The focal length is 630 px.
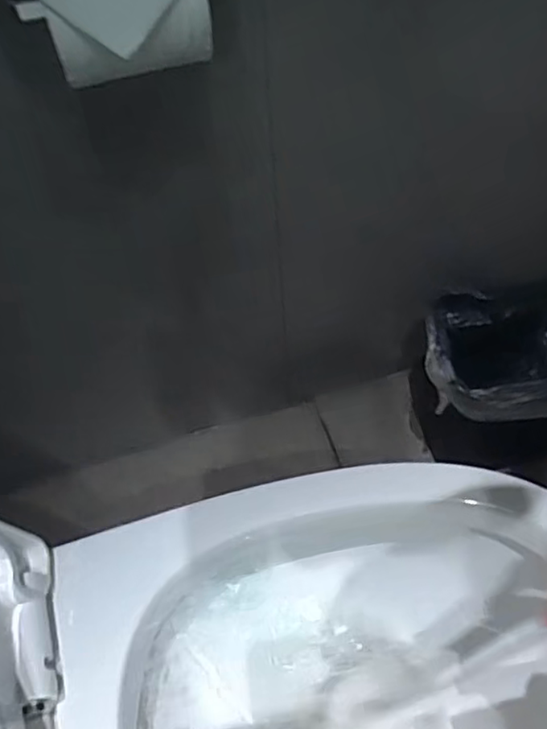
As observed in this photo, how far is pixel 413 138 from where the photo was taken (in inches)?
26.66

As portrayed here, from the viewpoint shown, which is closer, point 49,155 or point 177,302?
point 49,155

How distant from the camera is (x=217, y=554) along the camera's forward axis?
1.773 feet

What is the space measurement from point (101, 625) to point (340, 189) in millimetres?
508

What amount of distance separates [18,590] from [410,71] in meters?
0.539

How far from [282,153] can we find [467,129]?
21.4 cm

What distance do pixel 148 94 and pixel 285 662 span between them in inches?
21.40

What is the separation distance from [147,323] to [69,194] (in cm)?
23.5

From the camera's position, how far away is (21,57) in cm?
51.0

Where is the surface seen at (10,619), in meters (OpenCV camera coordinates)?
(-0.187, 0.181, 0.452)

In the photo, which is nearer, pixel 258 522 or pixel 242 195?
pixel 258 522

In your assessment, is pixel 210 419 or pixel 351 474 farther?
pixel 210 419

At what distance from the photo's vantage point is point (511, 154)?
74.9cm

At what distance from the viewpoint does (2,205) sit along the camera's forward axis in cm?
70.3

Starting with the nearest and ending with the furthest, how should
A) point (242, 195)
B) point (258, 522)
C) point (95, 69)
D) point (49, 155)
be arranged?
point (95, 69), point (258, 522), point (49, 155), point (242, 195)

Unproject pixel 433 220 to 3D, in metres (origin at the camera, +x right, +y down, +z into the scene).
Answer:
(0.207, -0.187, 0.817)

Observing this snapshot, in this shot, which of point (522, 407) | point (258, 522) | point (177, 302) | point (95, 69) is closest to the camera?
point (95, 69)

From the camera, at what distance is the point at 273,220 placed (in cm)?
75.1

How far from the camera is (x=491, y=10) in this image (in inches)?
21.61

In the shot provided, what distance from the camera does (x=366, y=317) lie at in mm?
948

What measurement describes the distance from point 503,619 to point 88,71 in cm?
58.9

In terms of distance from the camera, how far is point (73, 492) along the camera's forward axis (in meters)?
0.963

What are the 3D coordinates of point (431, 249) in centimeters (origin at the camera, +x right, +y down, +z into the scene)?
(21.7, -15.7, 86.4)
